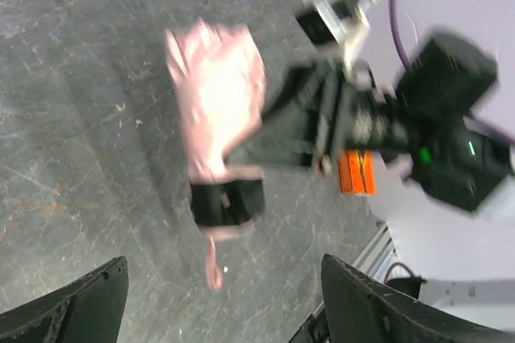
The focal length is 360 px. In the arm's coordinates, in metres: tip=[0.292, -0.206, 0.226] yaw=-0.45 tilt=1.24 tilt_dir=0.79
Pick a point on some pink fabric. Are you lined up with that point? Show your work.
Pink fabric: pixel (214, 62)
Going straight down, the gripper lands at: (52, 286)
Offset right in the image ≈ 0.054 m
Offset up in the image ≈ 0.166 m
Image right, in the arm's axes = (cos(yaw), sin(yaw)) = (cos(-0.45), sin(-0.45)) = (0.900, -0.435)
Image up, in the arm's axes = (-sin(yaw), cos(yaw)) = (0.435, 0.900)
Move = offset right × image right + offset up × image up = 0.054 × (0.900, -0.435) + 0.166 × (0.435, 0.900) = (0.121, 0.126) m
Goal = tip + move = (0.292, -0.206) + (0.121, 0.126) = (0.413, -0.080) m
Distance to move = √(0.121² + 0.126²) = 0.175 m
Lined up (within 0.02 m)? 0.175 ≥ 0.02, so no
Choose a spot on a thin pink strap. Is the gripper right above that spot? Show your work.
Thin pink strap: pixel (211, 270)
Going straight down, the gripper lands at: (52, 286)
Offset right in the image ≈ 0.168 m
Offset up in the image ≈ 0.023 m
Image right, in the arm's axes = (cos(yaw), sin(yaw)) = (cos(-0.45), sin(-0.45)) = (0.900, -0.435)
Image up, in the arm's axes = (-sin(yaw), cos(yaw)) = (0.435, 0.900)
Move = offset right × image right + offset up × image up = 0.168 × (0.900, -0.435) + 0.023 × (0.435, 0.900) = (0.161, -0.052) m
Goal = tip + move = (0.292, -0.206) + (0.161, -0.052) = (0.453, -0.258) m
Distance to move = √(0.161² + (-0.052)²) = 0.169 m
Lined up (within 0.02 m)? 0.169 ≥ 0.02, so no
